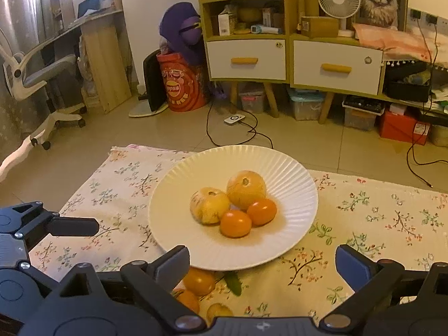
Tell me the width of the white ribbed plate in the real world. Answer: 20.6 cm
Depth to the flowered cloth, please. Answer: 30.9 cm
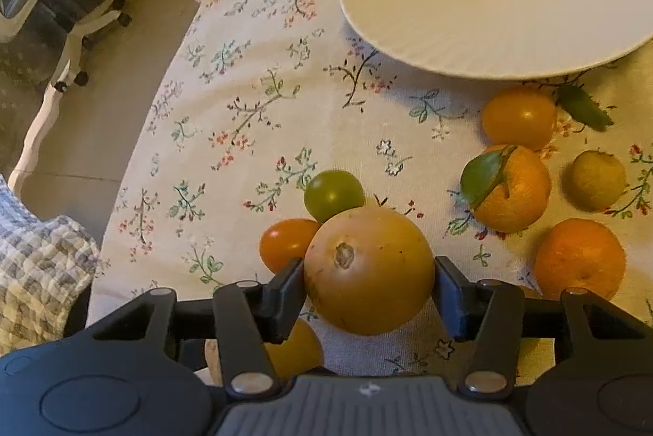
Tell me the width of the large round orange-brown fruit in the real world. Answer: 4.6 cm
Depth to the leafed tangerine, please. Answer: 15.1 cm
